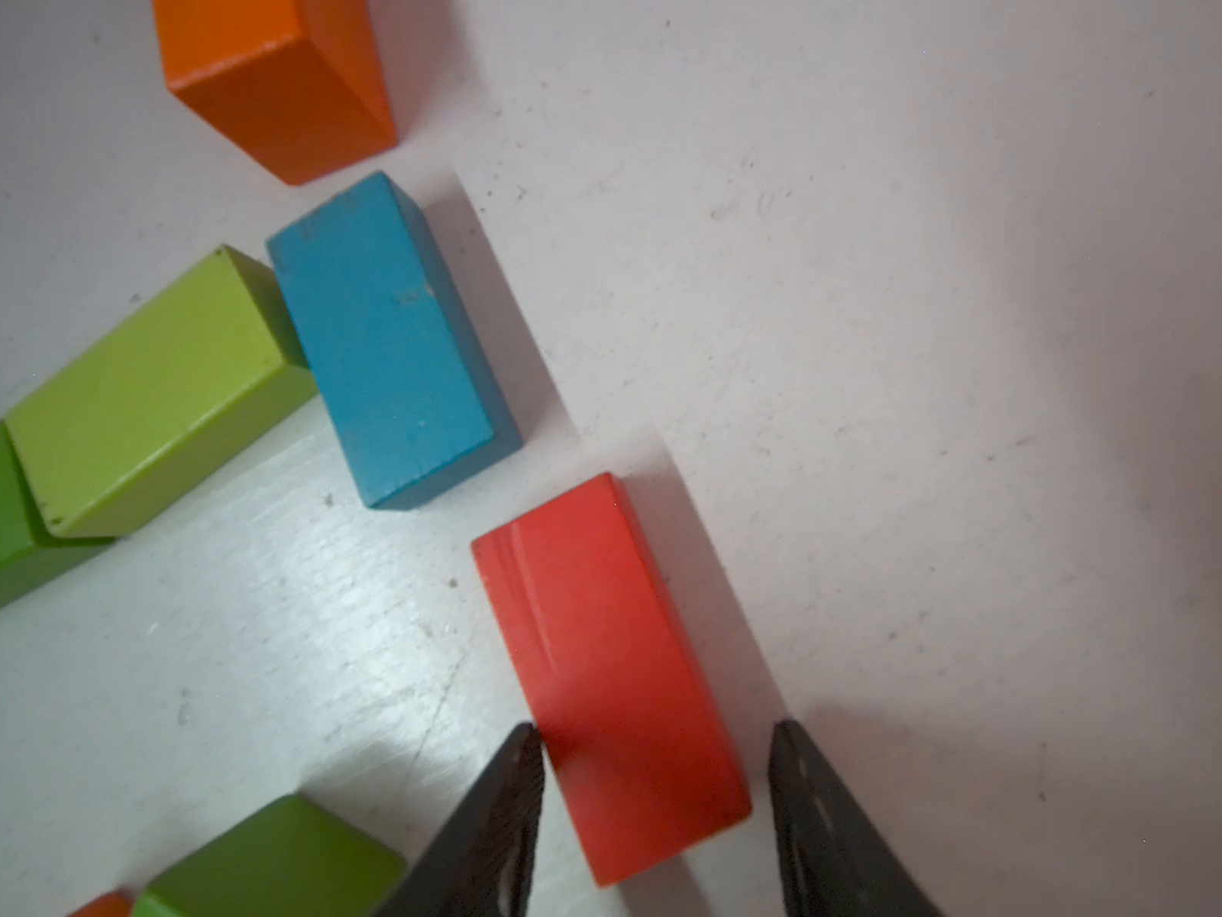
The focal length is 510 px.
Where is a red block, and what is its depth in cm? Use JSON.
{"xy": [622, 704], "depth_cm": 9.0}
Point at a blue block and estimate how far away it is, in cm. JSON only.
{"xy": [399, 364], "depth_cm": 10.1}
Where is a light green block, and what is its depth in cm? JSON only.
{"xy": [195, 377], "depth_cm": 10.6}
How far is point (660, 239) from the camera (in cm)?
11.4
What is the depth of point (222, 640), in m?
0.115
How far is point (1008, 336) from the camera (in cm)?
10.4
